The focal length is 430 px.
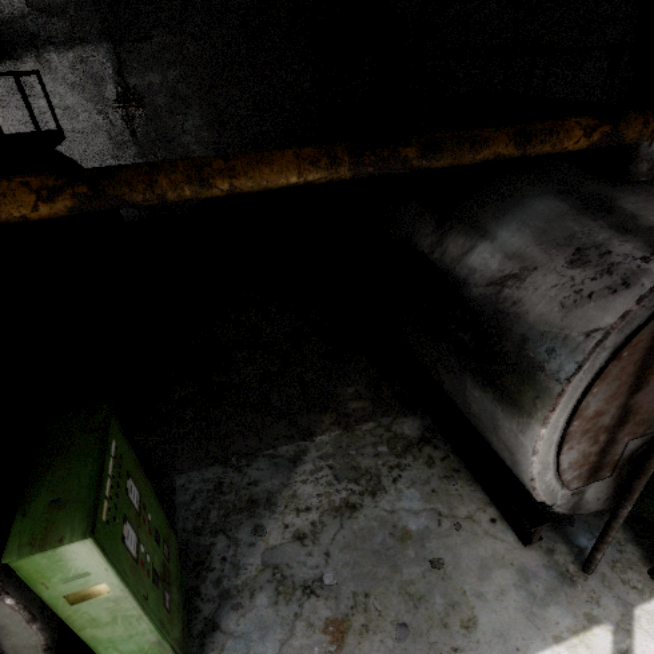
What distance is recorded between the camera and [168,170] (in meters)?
1.44

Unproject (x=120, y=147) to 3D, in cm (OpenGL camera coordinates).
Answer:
(-530, 458, -1194)

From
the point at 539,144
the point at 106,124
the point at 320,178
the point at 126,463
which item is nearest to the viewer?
the point at 320,178

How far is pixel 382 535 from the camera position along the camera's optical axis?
500cm

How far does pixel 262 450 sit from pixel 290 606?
2354 millimetres

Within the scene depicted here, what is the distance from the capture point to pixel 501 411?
4.10 m

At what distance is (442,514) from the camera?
5.18 metres

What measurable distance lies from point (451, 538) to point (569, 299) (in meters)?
3.15

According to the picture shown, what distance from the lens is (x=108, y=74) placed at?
1119 centimetres

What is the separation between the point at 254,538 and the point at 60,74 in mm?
11524

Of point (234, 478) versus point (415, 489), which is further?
point (234, 478)

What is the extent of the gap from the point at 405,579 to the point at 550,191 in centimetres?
445

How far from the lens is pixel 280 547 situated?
4.99m

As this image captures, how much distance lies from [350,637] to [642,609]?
10.1ft

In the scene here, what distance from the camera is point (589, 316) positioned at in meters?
3.33

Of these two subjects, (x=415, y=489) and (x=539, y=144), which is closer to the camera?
(x=539, y=144)

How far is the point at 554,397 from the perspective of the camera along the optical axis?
3431mm

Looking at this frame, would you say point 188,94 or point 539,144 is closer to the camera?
point 539,144

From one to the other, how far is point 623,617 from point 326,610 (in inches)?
122

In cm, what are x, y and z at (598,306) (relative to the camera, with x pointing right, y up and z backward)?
(217, 15, -330)

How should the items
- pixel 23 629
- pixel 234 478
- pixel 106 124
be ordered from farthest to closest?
pixel 106 124 > pixel 234 478 > pixel 23 629

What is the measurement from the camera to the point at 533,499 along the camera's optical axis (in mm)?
5239

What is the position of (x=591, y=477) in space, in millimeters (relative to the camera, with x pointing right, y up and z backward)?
(2803, -1591, -4217)
